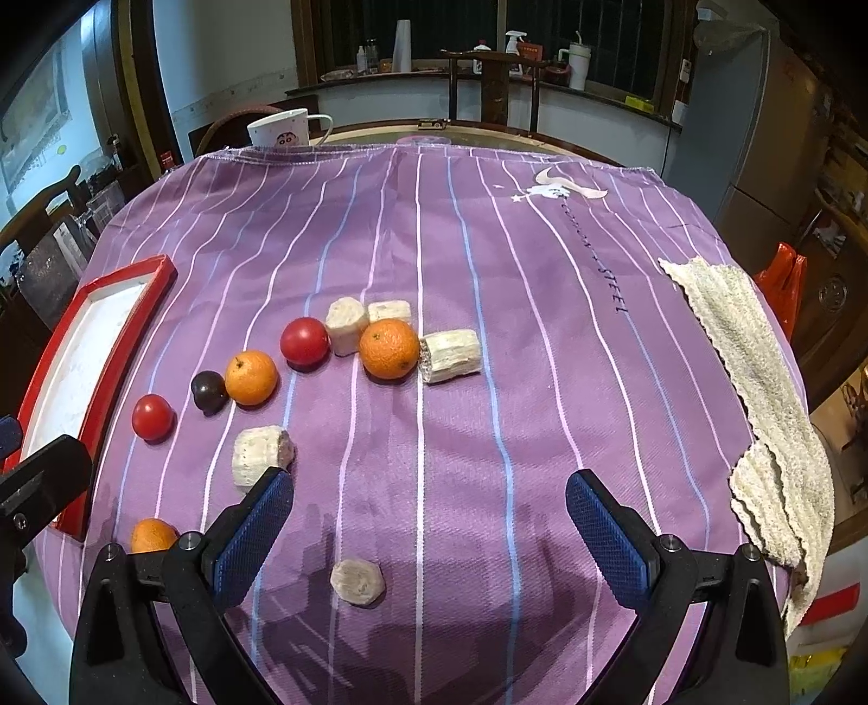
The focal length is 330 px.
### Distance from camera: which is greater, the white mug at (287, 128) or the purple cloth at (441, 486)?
white mug

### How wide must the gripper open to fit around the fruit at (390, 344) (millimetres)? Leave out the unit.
35

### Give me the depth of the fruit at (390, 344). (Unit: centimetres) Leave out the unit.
18.6

